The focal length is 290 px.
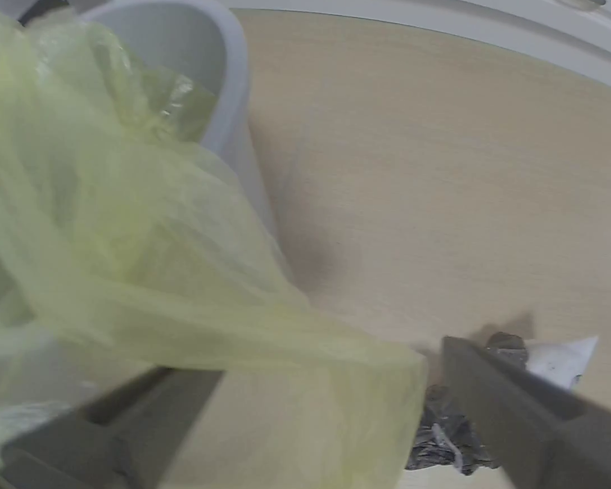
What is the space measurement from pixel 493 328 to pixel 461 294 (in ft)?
0.176

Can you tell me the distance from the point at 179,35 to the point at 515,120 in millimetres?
465

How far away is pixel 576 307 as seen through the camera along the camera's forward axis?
0.274 metres

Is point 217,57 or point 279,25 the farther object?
point 279,25

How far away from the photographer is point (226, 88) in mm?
101

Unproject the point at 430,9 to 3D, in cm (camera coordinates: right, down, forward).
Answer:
(22.3, -41.5, 38.8)

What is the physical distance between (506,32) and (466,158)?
1.013 ft

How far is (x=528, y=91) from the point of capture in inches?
14.69

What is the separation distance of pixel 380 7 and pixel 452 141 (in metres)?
0.308

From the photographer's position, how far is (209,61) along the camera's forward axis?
15.7 cm

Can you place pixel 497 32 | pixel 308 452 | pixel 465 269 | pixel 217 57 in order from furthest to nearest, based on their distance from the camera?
1. pixel 497 32
2. pixel 465 269
3. pixel 308 452
4. pixel 217 57

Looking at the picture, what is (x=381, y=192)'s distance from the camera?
34.4 cm

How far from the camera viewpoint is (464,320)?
0.955ft

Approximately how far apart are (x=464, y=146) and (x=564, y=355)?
0.284 m

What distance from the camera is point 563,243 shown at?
0.298 meters

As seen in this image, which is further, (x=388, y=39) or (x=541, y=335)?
(x=388, y=39)

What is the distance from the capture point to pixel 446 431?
0.183m

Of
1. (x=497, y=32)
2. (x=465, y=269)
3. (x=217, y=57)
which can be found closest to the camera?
(x=217, y=57)

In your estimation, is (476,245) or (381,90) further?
(381,90)

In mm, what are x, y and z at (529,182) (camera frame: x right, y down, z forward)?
(308, -76, 327)

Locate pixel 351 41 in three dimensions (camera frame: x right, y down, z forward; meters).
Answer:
(0.078, -0.357, 0.434)

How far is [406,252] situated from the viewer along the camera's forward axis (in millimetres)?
320

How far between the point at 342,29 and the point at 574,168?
469 millimetres
